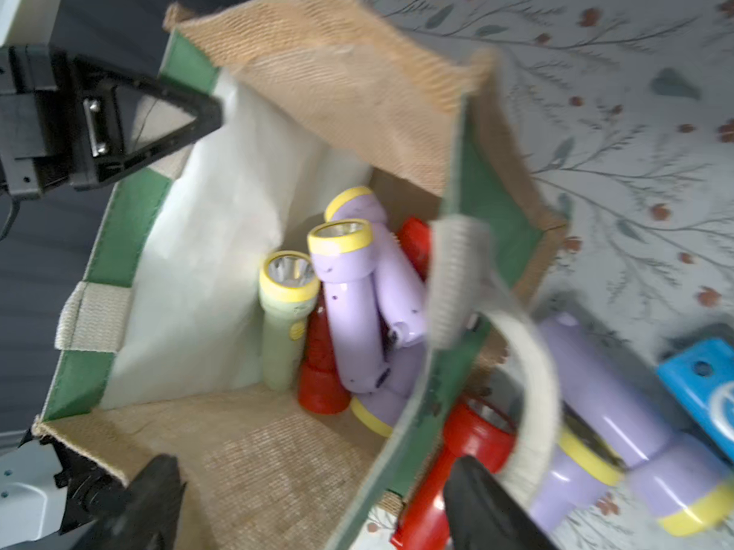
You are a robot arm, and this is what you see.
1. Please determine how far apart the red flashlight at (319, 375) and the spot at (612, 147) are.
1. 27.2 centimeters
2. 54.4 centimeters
1
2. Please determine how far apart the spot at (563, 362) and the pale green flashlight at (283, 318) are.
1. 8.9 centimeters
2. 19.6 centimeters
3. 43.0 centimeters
2
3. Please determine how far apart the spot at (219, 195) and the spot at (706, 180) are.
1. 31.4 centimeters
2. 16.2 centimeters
1
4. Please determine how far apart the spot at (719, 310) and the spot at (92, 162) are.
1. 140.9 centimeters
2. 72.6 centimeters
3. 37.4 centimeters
3
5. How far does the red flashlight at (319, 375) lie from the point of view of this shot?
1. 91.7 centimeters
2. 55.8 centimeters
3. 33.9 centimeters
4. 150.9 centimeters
3
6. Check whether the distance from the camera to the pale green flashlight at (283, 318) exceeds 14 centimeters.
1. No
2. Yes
2
